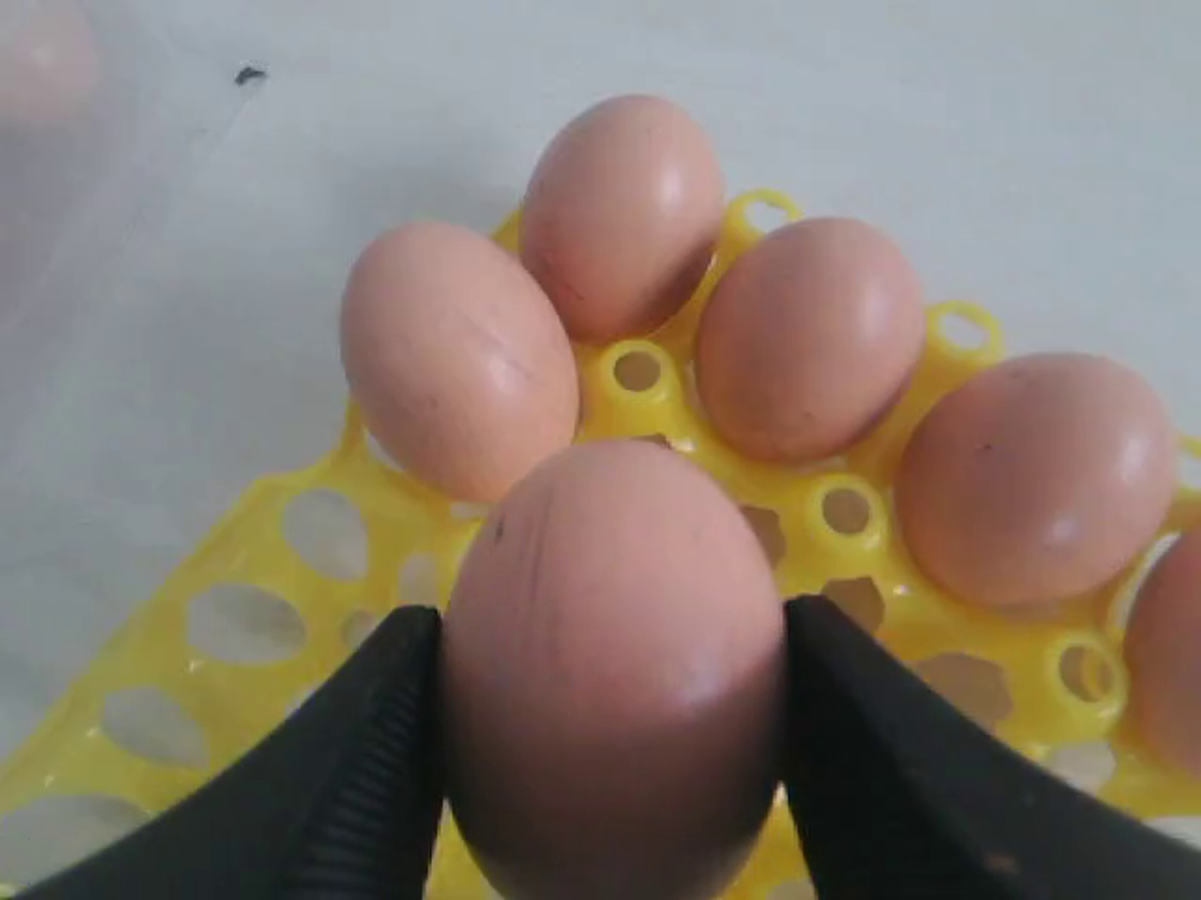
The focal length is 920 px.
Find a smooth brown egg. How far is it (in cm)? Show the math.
Position in the image: (811, 336)
Edges: (718, 429), (898, 249)
Size in the image = √((898 − 718)² + (429 − 249)²) = 255 px
Real size ≈ 4.7 cm
Depth = focal length × real size ÷ size in the image = 920 × 4.7 ÷ 255 = 17.0 cm
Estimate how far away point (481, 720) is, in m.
0.100
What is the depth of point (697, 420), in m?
0.181
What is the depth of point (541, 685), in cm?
9.7
